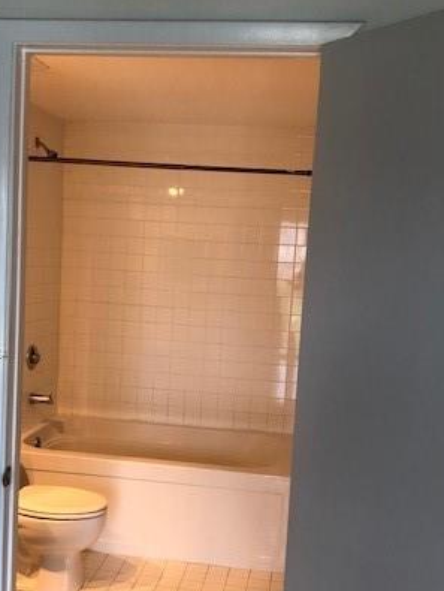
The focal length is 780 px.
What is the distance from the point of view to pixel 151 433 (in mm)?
4611

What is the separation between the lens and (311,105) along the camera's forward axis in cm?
383

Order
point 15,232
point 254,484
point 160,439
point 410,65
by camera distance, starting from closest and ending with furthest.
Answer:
1. point 410,65
2. point 15,232
3. point 254,484
4. point 160,439

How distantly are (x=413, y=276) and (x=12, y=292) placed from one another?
105 centimetres

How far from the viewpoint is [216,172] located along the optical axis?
4.56 metres

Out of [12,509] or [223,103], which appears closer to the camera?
[12,509]

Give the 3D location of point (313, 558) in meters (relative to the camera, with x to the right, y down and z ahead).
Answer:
(0.22, 0.63, 1.84)

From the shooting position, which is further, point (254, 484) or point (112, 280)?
point (112, 280)

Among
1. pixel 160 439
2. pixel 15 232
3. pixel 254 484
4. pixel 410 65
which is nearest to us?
pixel 410 65

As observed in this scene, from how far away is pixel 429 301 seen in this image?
1.62m

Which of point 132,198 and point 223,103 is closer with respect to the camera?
point 223,103

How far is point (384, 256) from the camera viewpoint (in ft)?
5.60

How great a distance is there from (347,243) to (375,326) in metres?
0.20

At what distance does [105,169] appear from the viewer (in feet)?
15.2

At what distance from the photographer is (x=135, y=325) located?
4.66 m

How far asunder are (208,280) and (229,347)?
16.3 inches

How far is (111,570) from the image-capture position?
3.64m

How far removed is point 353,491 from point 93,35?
127cm

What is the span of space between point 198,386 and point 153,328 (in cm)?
44

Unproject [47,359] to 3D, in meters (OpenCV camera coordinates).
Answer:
(-1.02, 0.38, 4.52)

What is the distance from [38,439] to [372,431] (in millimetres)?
2817

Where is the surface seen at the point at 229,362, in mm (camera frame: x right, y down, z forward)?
(43, 398, 4605)

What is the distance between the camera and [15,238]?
6.80 feet
